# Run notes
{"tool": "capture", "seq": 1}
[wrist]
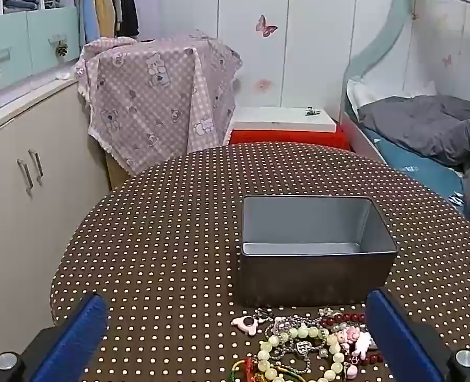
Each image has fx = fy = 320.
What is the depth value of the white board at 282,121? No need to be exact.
1.67 m
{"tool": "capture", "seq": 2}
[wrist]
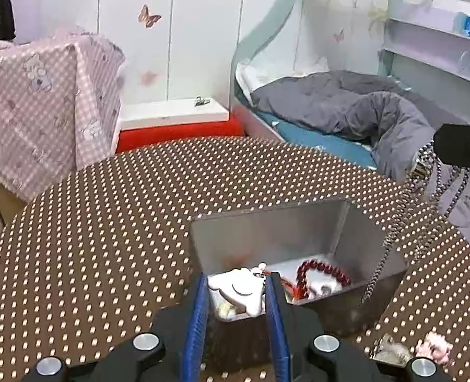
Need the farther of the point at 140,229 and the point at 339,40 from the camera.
the point at 339,40
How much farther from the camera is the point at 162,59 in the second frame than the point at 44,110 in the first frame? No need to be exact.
0.76 m
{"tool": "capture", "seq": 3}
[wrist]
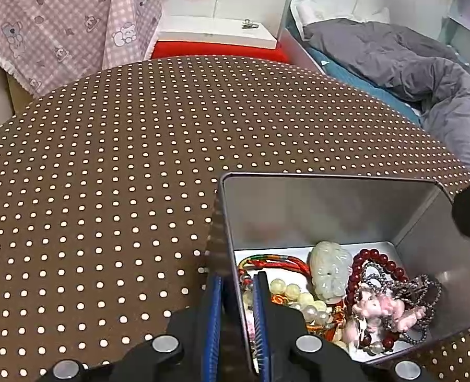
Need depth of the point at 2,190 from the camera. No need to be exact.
0.19 m
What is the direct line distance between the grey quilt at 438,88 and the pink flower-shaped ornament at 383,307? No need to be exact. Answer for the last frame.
1.12 m
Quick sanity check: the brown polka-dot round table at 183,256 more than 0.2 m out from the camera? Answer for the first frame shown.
yes
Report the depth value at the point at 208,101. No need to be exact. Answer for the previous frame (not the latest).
1.73 m
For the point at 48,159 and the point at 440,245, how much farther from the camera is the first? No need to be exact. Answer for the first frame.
0.55 m
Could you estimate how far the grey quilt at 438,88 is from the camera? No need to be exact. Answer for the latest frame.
0.96 m
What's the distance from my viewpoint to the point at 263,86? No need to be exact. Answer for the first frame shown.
1.83 m
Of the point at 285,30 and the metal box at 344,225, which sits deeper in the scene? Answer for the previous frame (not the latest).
the point at 285,30
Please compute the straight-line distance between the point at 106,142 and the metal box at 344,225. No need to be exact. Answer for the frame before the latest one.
0.92 m
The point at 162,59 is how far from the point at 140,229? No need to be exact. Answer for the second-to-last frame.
1.54 m
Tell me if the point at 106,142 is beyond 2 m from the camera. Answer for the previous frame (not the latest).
no
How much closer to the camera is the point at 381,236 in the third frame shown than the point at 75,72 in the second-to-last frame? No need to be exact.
0.68 m
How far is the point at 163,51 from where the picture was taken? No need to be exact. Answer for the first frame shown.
1.09 m
